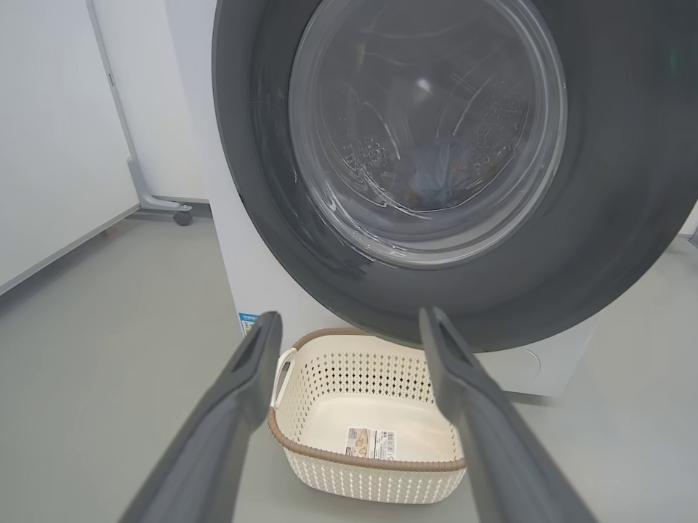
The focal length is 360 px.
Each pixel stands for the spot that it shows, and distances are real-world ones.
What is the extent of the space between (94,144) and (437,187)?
1.031 m

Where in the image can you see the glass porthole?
(430, 131)

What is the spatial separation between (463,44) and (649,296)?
92.1 cm

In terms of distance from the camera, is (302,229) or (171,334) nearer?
(302,229)

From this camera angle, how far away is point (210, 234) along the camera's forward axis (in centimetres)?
120.9

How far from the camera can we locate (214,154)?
0.523m

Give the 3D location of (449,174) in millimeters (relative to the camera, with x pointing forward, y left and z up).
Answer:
(564, -157, 134)

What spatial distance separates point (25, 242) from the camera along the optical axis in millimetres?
865

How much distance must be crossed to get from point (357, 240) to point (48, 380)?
68.5 cm

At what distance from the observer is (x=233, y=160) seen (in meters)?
0.493

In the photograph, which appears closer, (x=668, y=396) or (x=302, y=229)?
(x=302, y=229)

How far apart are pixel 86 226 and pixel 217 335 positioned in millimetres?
610

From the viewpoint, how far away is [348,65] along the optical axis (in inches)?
18.75

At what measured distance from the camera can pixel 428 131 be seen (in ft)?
1.715

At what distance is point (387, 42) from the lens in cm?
45.4

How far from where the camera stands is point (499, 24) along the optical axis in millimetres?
386

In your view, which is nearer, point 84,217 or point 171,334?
point 171,334

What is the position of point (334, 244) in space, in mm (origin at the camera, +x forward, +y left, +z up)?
(526, 21, 24)

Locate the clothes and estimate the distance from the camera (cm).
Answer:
[437,174], 56.3 cm
